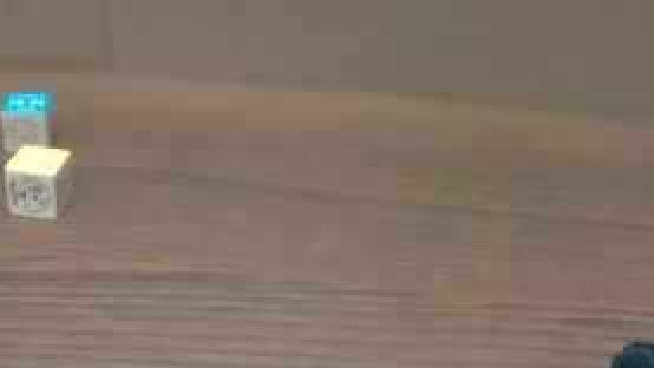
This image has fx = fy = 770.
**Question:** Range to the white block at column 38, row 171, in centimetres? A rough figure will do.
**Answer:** ~44 cm

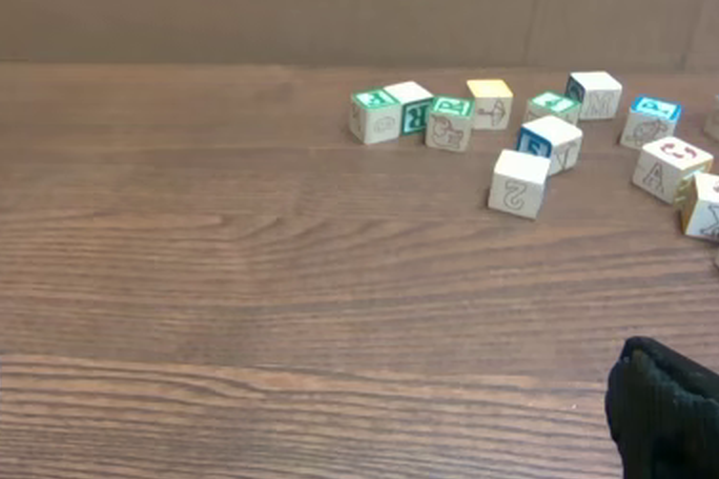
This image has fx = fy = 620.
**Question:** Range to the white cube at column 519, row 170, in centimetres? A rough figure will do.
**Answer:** ~39 cm

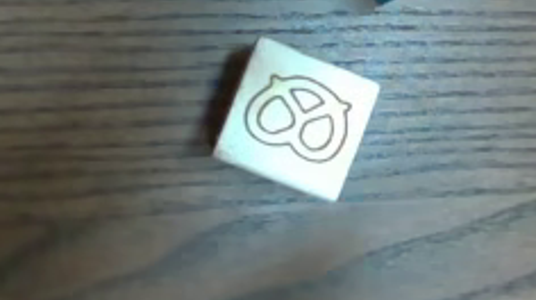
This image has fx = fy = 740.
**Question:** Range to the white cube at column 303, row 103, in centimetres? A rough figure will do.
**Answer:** ~16 cm

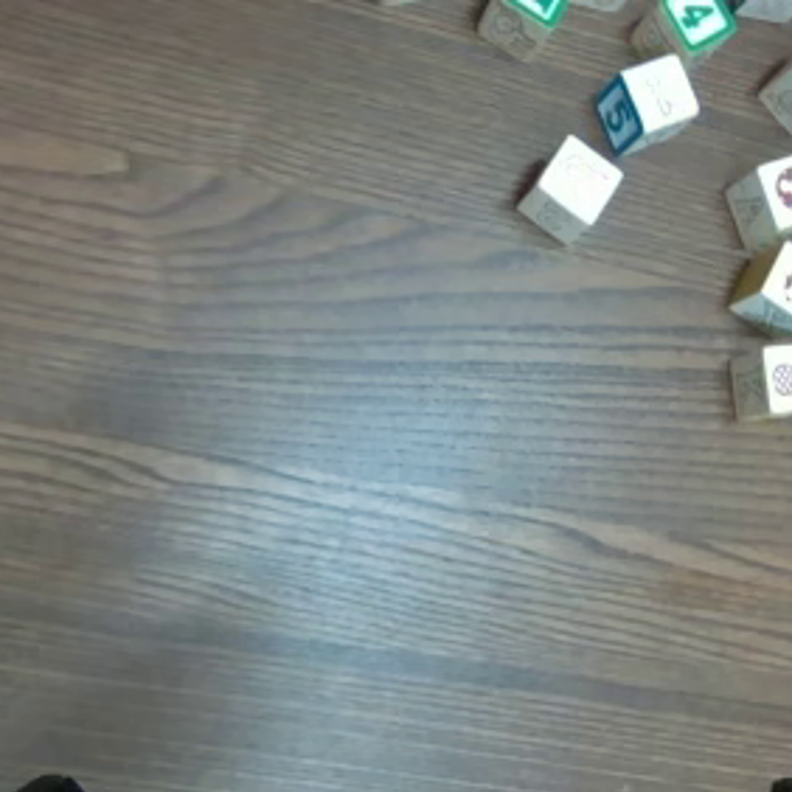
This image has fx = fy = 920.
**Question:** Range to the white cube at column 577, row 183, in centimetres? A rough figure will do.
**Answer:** ~40 cm

